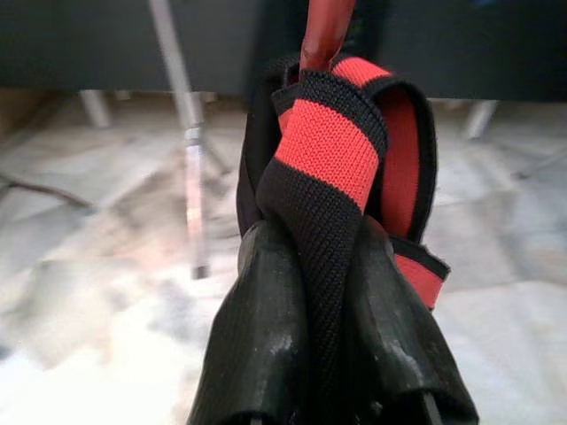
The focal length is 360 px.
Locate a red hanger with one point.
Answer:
(327,27)

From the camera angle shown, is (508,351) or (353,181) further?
(508,351)

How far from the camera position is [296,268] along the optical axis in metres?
0.062

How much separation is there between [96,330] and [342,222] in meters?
0.934

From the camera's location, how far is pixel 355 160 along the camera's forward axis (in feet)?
0.226

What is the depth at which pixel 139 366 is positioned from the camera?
2.568 ft

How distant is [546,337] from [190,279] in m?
0.856

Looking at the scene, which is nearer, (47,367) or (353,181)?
(353,181)

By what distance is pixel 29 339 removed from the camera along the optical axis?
2.698 ft

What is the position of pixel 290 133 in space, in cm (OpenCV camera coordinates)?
(0.1, -1.6, 7.4)

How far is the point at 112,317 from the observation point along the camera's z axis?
85.7cm

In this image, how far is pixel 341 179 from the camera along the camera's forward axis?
0.067 meters

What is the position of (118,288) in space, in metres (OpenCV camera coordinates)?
(-0.423, 0.192, 0.908)

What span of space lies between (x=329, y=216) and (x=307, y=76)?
2.9 centimetres

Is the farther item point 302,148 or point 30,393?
point 30,393

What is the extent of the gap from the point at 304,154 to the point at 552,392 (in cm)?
97.7

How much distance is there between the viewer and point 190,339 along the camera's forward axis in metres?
0.821

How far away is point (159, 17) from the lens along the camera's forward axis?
0.671 m
